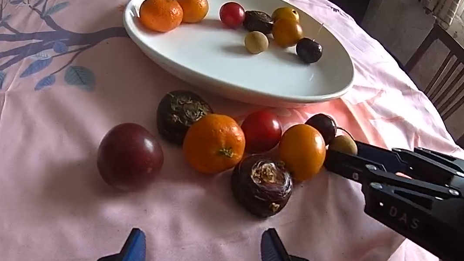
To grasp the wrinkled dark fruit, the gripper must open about four centimetres.
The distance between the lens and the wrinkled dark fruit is sixteen centimetres.
